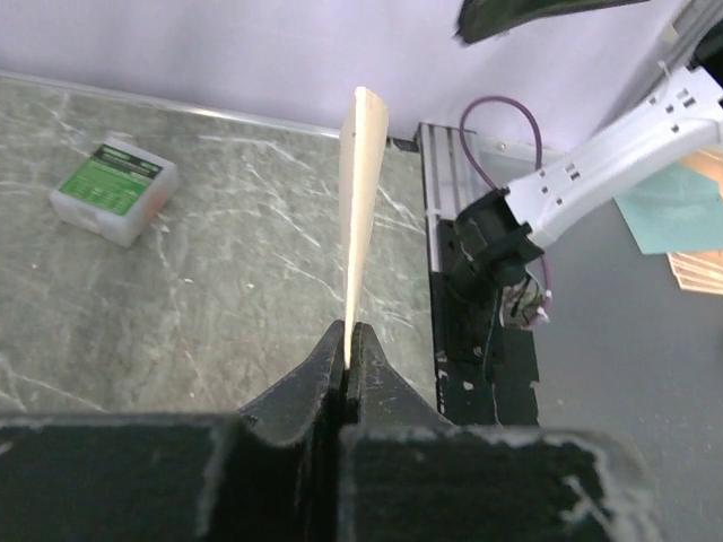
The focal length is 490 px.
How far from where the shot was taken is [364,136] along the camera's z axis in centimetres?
10.7

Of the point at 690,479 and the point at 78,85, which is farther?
the point at 78,85

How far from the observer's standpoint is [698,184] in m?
0.804

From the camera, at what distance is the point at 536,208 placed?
1.522 ft

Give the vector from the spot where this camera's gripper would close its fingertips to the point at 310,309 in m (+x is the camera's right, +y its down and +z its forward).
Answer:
(-0.055, 0.026, 0.404)

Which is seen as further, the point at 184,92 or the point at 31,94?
the point at 184,92

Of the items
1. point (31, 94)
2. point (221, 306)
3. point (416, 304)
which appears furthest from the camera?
point (31, 94)

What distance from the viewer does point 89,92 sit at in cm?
65.9

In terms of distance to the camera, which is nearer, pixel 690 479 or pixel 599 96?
pixel 690 479

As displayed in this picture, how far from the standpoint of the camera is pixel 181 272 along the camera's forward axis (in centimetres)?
54.4

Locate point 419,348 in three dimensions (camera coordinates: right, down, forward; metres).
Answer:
(0.067, 0.088, 0.556)

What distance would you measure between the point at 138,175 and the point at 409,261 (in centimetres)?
33.1

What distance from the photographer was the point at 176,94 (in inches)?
28.24

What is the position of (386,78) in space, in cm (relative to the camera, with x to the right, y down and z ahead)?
(3.6, -27.2, 68.9)

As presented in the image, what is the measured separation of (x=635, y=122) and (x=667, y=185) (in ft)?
1.488

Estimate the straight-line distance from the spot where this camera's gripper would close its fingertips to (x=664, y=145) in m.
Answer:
0.382

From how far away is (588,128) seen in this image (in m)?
0.760

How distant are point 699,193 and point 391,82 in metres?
0.550

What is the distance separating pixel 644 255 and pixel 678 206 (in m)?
0.142

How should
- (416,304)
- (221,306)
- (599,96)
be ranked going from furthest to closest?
(599,96) → (416,304) → (221,306)

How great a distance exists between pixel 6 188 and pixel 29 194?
1.05 inches

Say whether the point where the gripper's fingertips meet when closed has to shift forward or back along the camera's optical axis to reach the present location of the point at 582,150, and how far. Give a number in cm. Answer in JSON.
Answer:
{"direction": "forward", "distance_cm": 29.6}

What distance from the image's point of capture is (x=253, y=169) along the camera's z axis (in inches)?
25.40

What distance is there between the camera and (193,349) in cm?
50.2

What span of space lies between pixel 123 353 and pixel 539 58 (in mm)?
630

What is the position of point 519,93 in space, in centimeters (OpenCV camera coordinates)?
(23.1, -26.1, 70.8)

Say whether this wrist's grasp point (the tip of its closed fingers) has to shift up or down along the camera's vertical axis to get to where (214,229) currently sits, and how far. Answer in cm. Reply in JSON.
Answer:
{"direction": "up", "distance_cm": 6.7}
